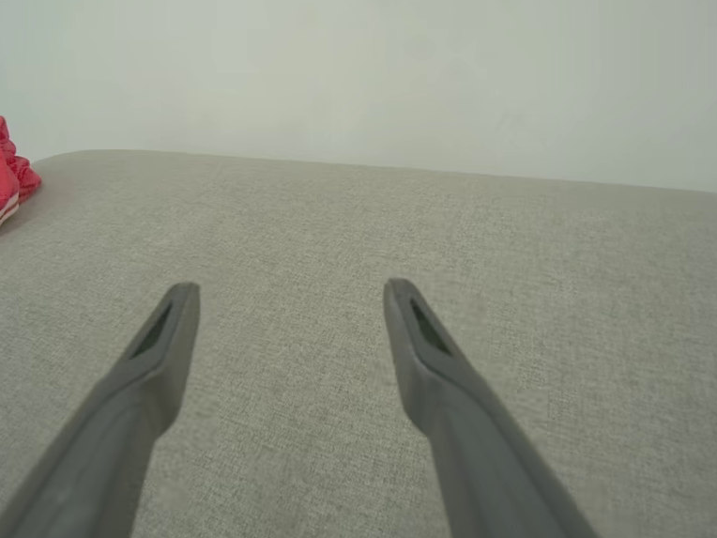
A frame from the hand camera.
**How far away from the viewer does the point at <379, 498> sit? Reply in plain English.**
In this image, the depth of the point at <379, 498> is roughly 17.1 centimetres.

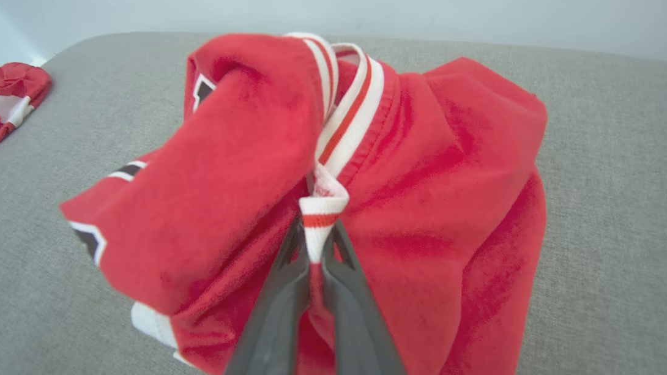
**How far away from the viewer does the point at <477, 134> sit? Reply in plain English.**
In this image, the depth of the point at <477, 134> is roughly 14.5 centimetres.

